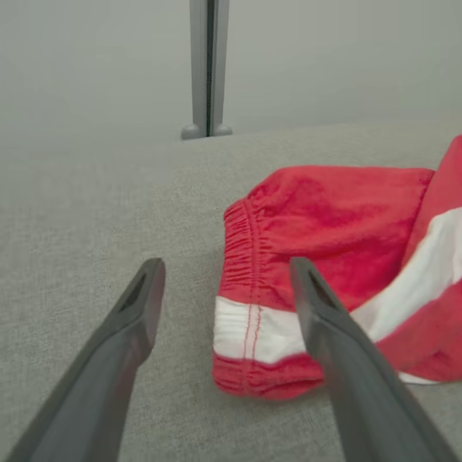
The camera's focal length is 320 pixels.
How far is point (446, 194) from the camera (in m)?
0.18
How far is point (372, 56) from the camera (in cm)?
66.3
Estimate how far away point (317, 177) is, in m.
0.16
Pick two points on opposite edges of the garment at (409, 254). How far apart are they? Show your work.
Physical span ≈ 12.4 cm
Opposite edges: (390, 168), (437, 381)
Span in pixels = sqrt((437 - 390)^2 + (381 - 168)^2) = 218 px
